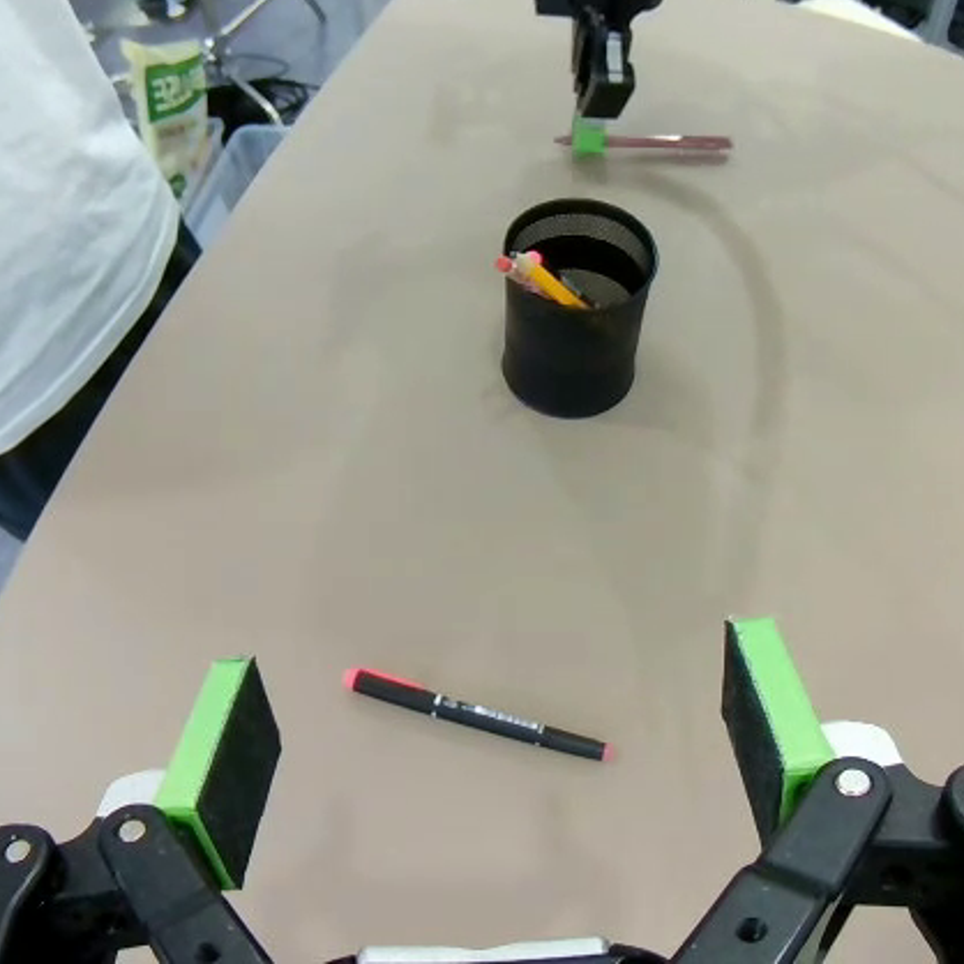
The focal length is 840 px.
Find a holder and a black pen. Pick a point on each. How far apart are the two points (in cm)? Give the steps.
Holder: pixel (577, 307), depth ≈ 41.6 cm
Black pen: pixel (480, 713), depth ≈ 39.3 cm
Difference in the image plane ≈ 20.6 cm
Depth difference = 41.6 − 39.3 = 2.3 cm
Straight-line distance = √(difference in the image plane² + depth difference²) = √(20.6² + 2.3²) = 20.7 cm
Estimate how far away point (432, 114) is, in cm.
66.2
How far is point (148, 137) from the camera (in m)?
1.839
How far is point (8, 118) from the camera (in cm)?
48.6
